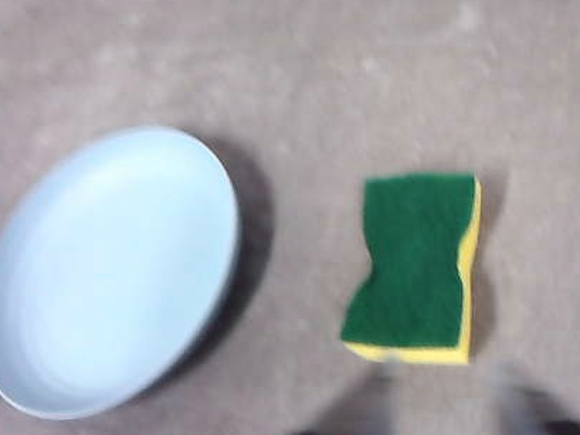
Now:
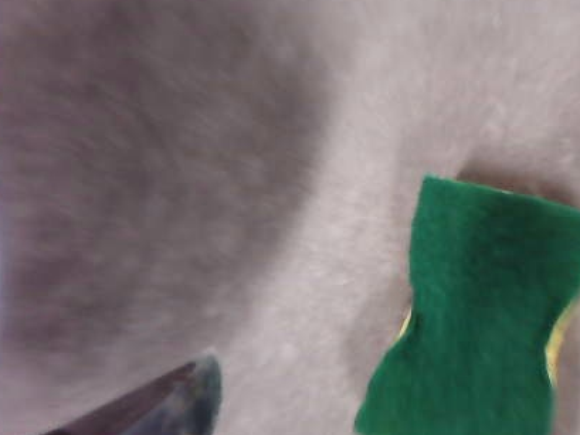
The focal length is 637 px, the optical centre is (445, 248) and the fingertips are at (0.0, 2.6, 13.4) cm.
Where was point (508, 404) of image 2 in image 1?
[432, 295]
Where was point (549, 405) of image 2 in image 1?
[461, 292]
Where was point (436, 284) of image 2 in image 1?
[379, 239]
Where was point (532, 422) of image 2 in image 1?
[449, 302]
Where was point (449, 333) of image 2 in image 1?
[391, 265]
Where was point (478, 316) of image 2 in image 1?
[407, 251]
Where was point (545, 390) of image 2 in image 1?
[456, 283]
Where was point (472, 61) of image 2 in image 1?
[398, 124]
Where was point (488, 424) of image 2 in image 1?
[421, 308]
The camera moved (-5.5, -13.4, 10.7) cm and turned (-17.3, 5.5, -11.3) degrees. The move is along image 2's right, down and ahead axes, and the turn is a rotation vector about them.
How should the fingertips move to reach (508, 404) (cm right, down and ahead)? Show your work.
Match in image 1: (432, 295)
Lens distortion: small
Corrected for the turn = (432, 295) rotated by (17.3, -5.5, 11.3) degrees = (380, 91)
Shift in y = 91 - 404 = -313 px
Pixels from centre = 91 - 248 = -157 px
Depth = (focal length * move down - pixels from centre * move ahead) / shift = (637 * (-13.4) - (-157) * 10.7) / (-313) = (-8535.8 - (-1679.9)) / (-313) = -6855.9 / (-313) = 21.9 cm
Right of the camera = (x - centre x) * depth / focal length = (508 - 445) * 21.9 / 637 = 2.2 cm
Down from the camera = (y - centre y) * depth / focal length = (404 - 248) * 21.9 / 637 = 5.4 cm
Offset = (right, down, depth) - fingertips = (2.2, 5.4, 21.9) - (0.0, 2.6, 13.4) = (2.2, 2.8, 8.5) cm
Between the fingers? no
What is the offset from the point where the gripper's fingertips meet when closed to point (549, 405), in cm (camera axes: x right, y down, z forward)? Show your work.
Match in image 1: (461, 292)
Lens distortion: small
Corrected for the turn = (461, 292) rotated by (17.3, -5.5, 11.3) degrees = (410, 94)
Shift in y = 94 - 405 = -311 px
Pixels from centre = 94 - 248 = -154 px
Depth = (focal length * move down - pixels from centre * move ahead) / shift = (637 * (-13.4) - (-154) * 10.7) / (-311) = (-8535.8 - (-1647.8)) / (-311) = -6888 / (-311) = 22.1 cm
Right of the camera = (x - centre x) * depth / focal length = (549 - 445) * 22.1 / 637 = 3.6 cm
Down from the camera = (y - centre y) * depth / focal length = (405 - 248) * 22.1 / 637 = 5.4 cm
Offset = (right, down, depth) - fingertips = (3.6, 5.4, 22.1) - (0.0, 2.6, 13.4) = (3.6, 2.8, 8.7) cm
Between the fingers? no
